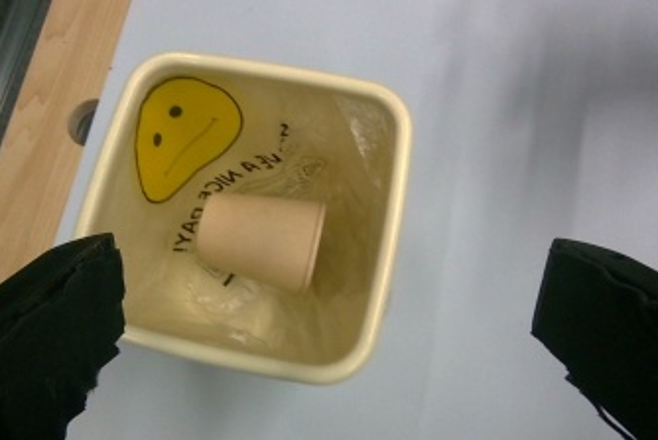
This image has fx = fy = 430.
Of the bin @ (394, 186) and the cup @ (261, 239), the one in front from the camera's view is the bin.
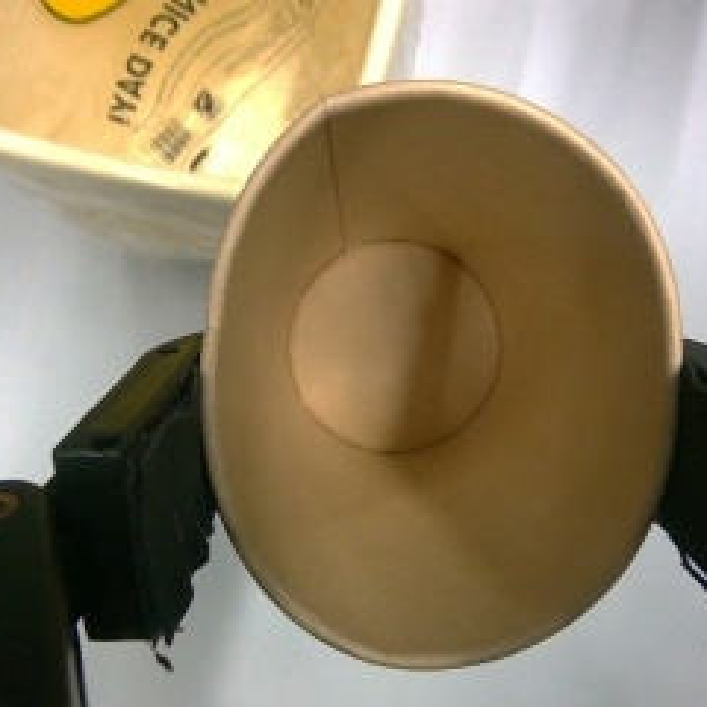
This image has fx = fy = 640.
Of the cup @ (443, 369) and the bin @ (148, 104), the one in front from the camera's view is the cup.
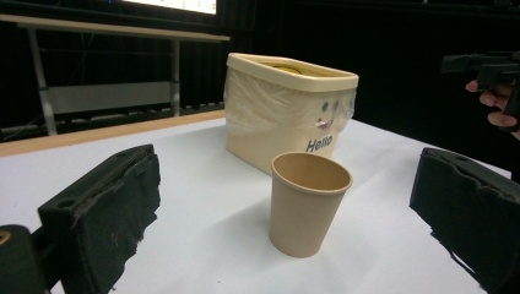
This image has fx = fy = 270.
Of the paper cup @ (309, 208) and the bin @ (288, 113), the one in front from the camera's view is the paper cup.
